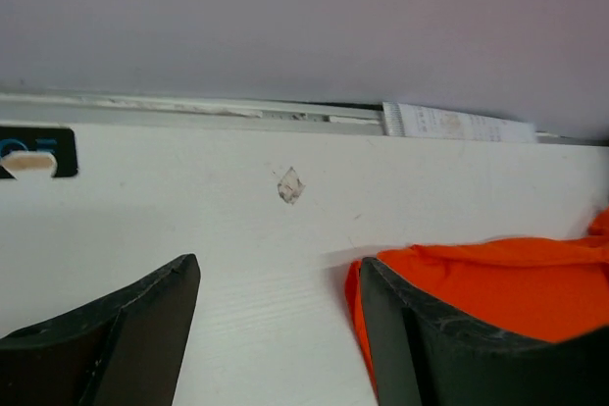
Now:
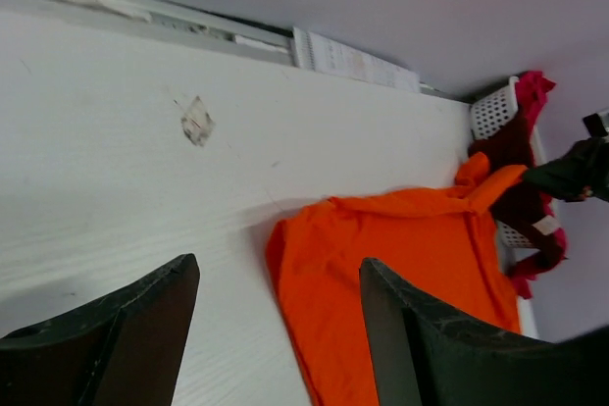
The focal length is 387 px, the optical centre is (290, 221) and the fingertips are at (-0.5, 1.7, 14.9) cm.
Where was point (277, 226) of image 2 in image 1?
[351, 266]
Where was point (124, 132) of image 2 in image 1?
[234, 197]
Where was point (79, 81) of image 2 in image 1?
[208, 165]
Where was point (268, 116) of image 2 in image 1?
[352, 177]
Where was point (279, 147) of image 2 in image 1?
[363, 202]
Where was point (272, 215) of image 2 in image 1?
[353, 258]
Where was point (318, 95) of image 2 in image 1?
[404, 157]
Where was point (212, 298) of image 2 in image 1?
[293, 324]
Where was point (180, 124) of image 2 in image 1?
[277, 188]
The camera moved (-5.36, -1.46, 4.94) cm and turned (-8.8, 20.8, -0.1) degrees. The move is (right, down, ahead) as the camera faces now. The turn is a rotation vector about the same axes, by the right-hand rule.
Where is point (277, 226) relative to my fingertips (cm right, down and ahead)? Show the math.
Match in image 1: (351, 266)
Lens distortion: small
Corrected for the turn = (351, 266) rotated by (8.8, -20.8, 0.1) degrees = (209, 206)
Parallax in x = 209 − 277 = -68 px
Pixels from centre = 209 − 290 = -81 px
Depth = (focal length × move right − pixels from centre × move ahead) / parallax = (387 × (-5.36) − (-81) × 4.94) / (-68) = (-2074.32 − (-400.14)) / (-68) = -1674.18 / (-68) = 24.6 cm
Right of the camera = (x − centre x) × depth / focal length = (277 − 290) × 24.6 / 387 = -0.8 cm
Down from the camera = (y − centre y) × depth / focal length = (226 − 221) × 24.6 / 387 = 0.3 cm
Offset = (right, down, depth) − fingertips = (-0.8, 0.3, 24.6) − (-0.5, 1.7, 14.9) = (-0.3, -1.4, 9.7) cm
If I closed now, would that point be between the fingertips? no
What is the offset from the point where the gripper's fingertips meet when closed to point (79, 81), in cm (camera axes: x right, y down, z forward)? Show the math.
Match in image 1: (208, 165)
Lens distortion: small
Corrected for the turn = (208, 165) rotated by (8.8, -20.8, 0.1) degrees = (34, 86)
Parallax in x = 34 − 79 = -45 px
Pixels from centre = 34 − 290 = -256 px
Depth = (focal length × move right − pixels from centre × move ahead) / parallax = (387 × (-5.36) − (-256) × 4.94) / (-45) = (-2074.32 − (-1264.64)) / (-45) = -809.68 / (-45) = 18.0 cm
Right of the camera ≈ -10.0 cm
Down from the camera ≈ -6.6 cm
Offset = (right, down, depth) − fingertips = (-10.0, -6.6, 18.0) − (-0.5, 1.7, 14.9) = (-9.5, -8.3, 3.1) cm
If I closed now, would that point be between the fingertips? no
